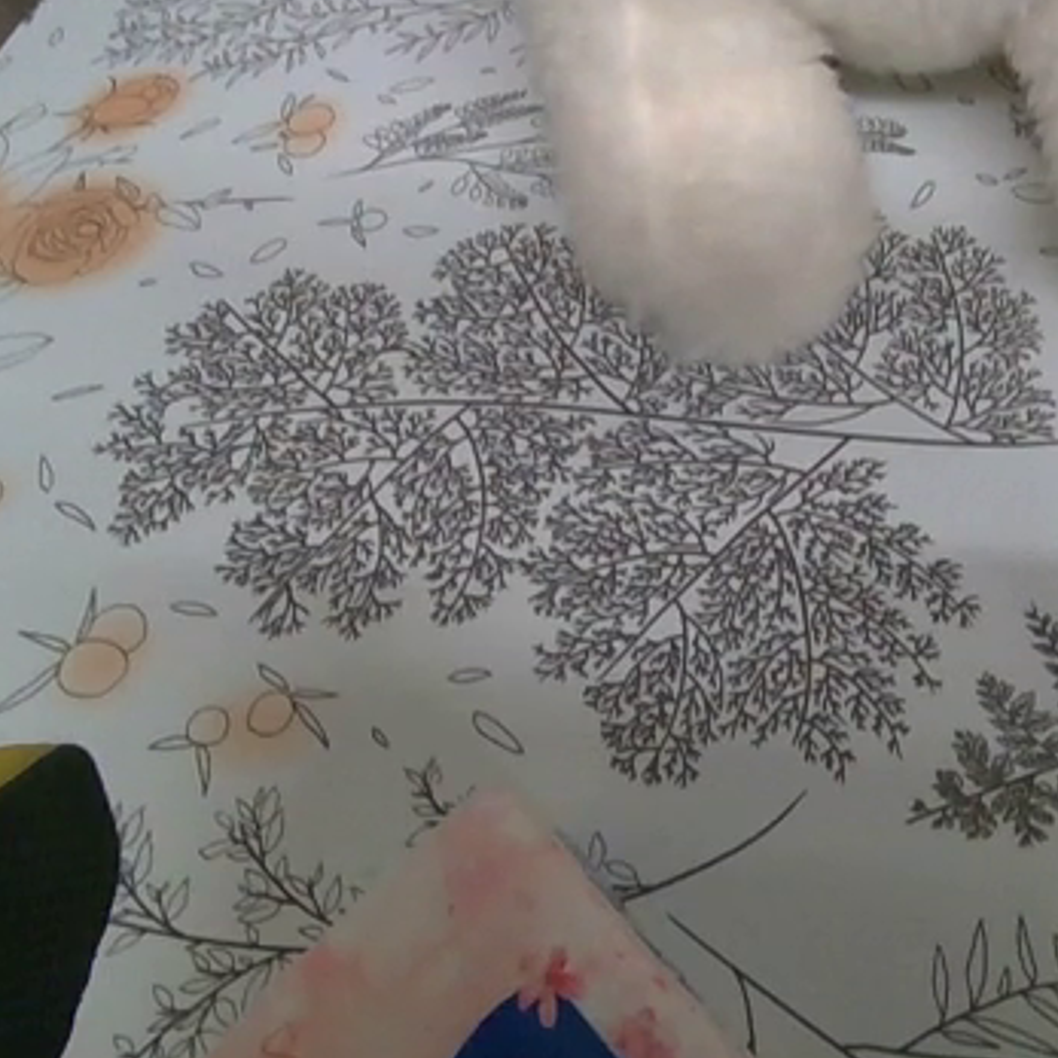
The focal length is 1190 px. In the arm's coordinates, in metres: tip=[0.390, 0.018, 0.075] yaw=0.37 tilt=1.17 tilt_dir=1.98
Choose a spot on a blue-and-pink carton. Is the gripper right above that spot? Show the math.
Blue-and-pink carton: at (483, 971)
Spot straight below the gripper: (737, 984)
Offset right in the picture ~ -0.023 m
Offset up in the picture ~ -0.004 m
Picture right, in the arm's axes = (cos(yaw), sin(yaw)) = (cos(0.37), sin(0.37)) = (0.932, 0.362)
Picture up, in the arm's axes = (-sin(yaw), cos(yaw)) = (-0.362, 0.932)
Move = offset right * picture right + offset up * picture up = -0.023 * (0.932, 0.362) + (-0.004) * (-0.362, 0.932) = (-0.020, -0.012) m
Goal = tip + move = (0.390, 0.018) + (-0.020, -0.012) = (0.370, 0.006) m
Length of the move = sqrt((-0.020)**2 + (-0.012)**2) = 0.023 m
Lined up (within 0.02 m)? 0.023 >= 0.02, so no
